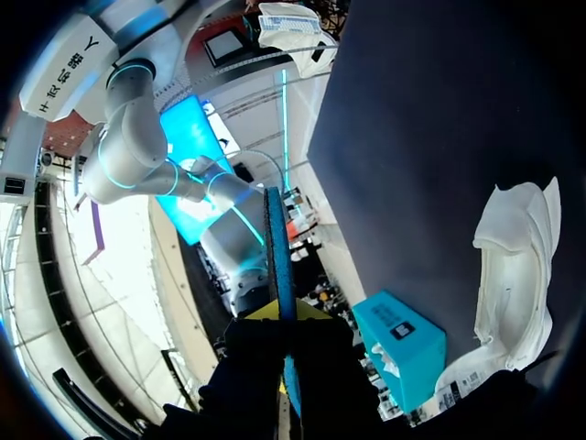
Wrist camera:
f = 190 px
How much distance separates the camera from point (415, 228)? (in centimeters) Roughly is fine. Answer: around 33 centimeters
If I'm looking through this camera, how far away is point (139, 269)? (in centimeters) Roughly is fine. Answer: around 434 centimeters
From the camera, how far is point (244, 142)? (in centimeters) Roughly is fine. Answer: around 410 centimeters
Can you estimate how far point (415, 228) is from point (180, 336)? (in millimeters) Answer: around 7134 millimeters
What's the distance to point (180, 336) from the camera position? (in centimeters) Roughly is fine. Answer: around 493 centimeters
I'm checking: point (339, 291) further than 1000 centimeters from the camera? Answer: no
